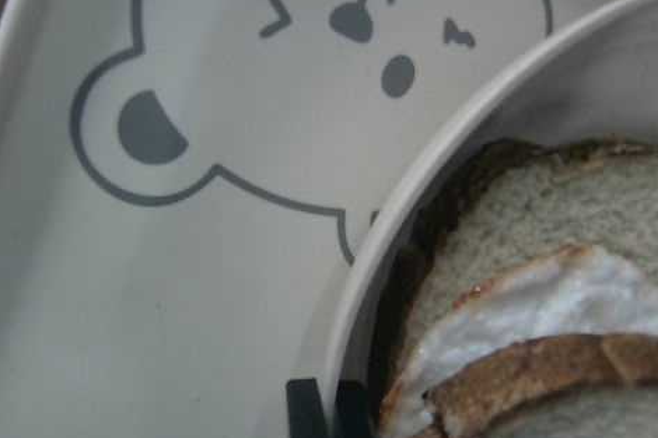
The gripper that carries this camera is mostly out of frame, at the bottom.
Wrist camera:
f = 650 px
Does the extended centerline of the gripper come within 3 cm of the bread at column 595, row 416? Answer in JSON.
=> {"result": false}
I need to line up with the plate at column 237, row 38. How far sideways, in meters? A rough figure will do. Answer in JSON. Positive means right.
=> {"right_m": -0.02}
